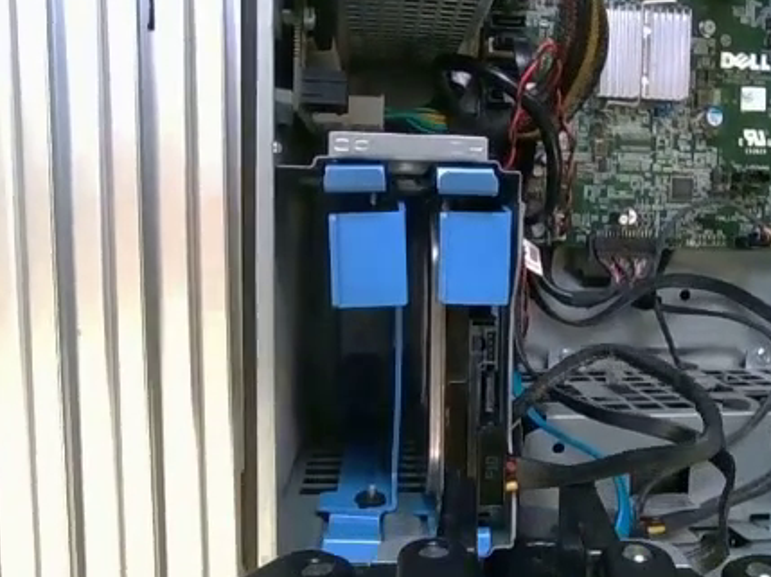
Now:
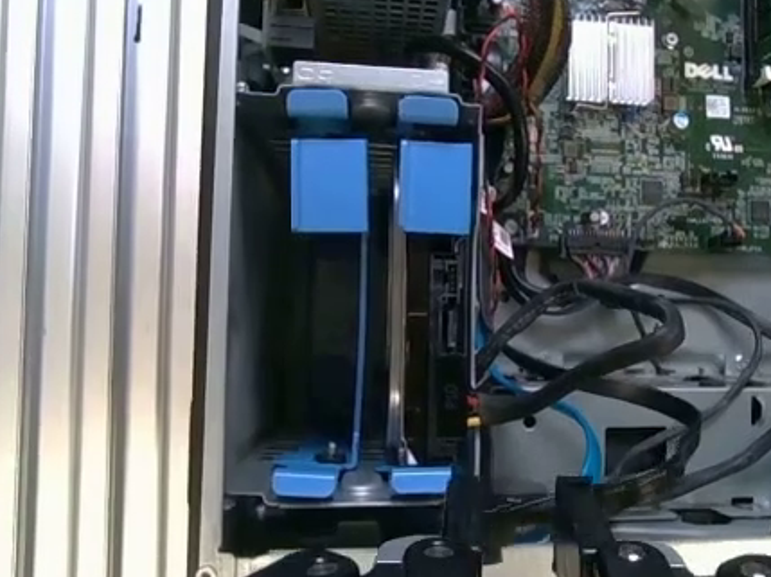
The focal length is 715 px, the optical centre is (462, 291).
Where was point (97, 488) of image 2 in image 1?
[140, 481]
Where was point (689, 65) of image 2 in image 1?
[725, 55]
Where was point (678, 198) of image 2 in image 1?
[708, 197]
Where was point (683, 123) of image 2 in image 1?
[717, 119]
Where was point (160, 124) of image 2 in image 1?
[180, 121]
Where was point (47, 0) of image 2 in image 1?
out of view
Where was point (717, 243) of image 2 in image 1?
[746, 243]
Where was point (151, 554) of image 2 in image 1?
[194, 541]
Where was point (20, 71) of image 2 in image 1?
[34, 68]
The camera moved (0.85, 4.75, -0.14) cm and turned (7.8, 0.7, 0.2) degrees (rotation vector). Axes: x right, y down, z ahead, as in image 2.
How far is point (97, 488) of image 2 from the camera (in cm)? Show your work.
Match in image 1: (140, 481)
Lens distortion: small
Without the rotation = (140, 481) rotated by (-7.8, -0.7, -0.2) degrees = (115, 593)
Parallax in y = 593 - 488 = 105 px
Pixels from centre = 593 - 291 = 302 px
Depth = (focal length * move down - pixels from centre * move ahead) / parallax = (715 * 4.75 - 302 * (-0.14)) / 105 = (3396.25 - (-42.28)) / 105 = 3438.53 / 105 = 32.7 cm
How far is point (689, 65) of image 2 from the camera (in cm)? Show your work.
Match in image 1: (725, 55)
Lens distortion: small
Without the rotation = (725, 55) rotated by (-7.8, -0.7, -0.2) degrees = (706, 159)
Parallax in y = 159 - 65 = 94 px
Pixels from centre = 159 - 291 = -132 px
Depth = (focal length * move down - pixels from centre * move ahead) / parallax = (715 * 4.75 - (-132) * (-0.14)) / 94 = (3396.25 - 18.48) / 94 = 3377.77 / 94 = 35.9 cm
